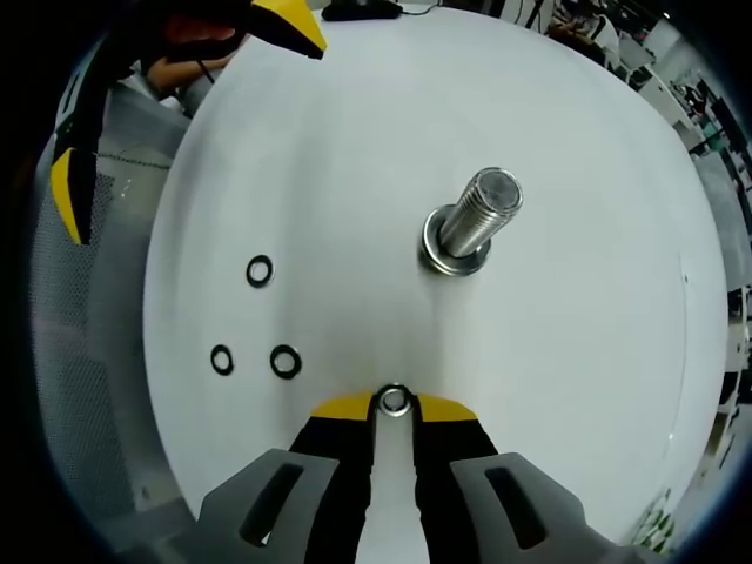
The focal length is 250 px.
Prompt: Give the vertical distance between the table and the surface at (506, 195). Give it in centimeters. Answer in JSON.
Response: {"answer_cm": 6.6}

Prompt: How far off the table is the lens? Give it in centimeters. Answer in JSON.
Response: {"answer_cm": 12.9}

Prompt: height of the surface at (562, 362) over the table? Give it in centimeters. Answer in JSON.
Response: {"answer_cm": 0.0}

